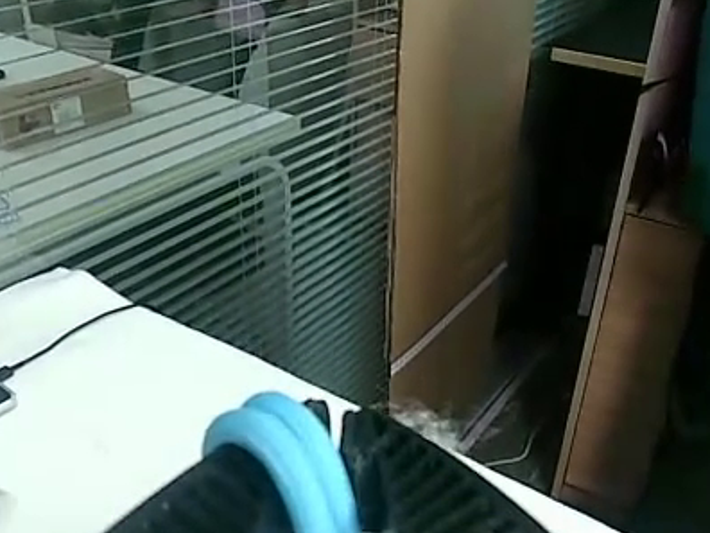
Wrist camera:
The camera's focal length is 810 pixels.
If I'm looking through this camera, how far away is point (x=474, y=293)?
Close to 156 cm.
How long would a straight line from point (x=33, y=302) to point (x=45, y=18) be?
Roughly 25 cm in a straight line.
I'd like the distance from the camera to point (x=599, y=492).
Approximately 144 cm.
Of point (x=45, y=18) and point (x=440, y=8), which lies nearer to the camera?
That would be point (x=45, y=18).
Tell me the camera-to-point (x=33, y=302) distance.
I'd say 74 cm.
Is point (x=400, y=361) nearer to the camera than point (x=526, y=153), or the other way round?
Point (x=400, y=361) is the nearer one.
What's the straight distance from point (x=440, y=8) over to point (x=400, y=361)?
Estimated: 58 cm.
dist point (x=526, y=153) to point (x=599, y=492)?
Around 65 cm.
